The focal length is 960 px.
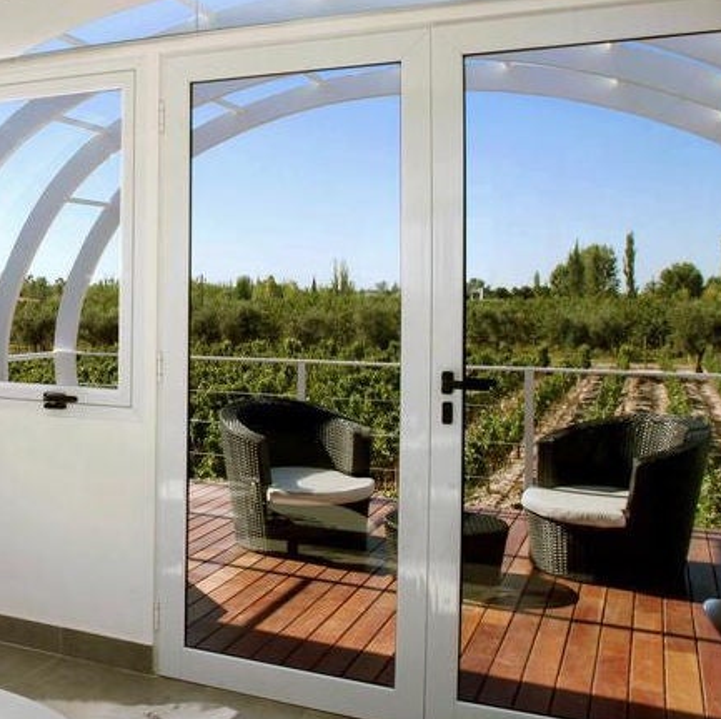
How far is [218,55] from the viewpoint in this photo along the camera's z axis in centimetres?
354

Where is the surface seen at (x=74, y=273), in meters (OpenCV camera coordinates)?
(-1.17, -0.35, 3.82)

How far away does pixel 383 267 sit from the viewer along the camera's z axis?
3.38 m

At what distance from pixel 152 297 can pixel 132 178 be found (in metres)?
0.48

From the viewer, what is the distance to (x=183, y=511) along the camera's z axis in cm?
364

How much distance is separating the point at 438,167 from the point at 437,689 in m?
1.75

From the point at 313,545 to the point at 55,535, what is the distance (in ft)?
3.65

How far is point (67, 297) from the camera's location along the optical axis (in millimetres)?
3857

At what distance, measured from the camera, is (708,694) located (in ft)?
10.5

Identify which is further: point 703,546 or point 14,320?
point 14,320

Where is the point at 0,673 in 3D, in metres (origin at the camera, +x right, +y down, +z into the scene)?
(-1.37, 1.20, 3.61)

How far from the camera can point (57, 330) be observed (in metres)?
3.88

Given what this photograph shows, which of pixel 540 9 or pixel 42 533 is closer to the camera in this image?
pixel 540 9

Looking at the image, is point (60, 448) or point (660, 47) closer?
point (660, 47)

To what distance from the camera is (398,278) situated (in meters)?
3.36

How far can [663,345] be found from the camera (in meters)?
3.14

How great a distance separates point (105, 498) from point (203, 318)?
32.7 inches

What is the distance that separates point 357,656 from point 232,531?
62cm

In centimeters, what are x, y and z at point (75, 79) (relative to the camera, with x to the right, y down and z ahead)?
(-117, -115, 378)

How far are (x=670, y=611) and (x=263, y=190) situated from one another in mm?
1923

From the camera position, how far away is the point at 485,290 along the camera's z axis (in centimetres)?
329
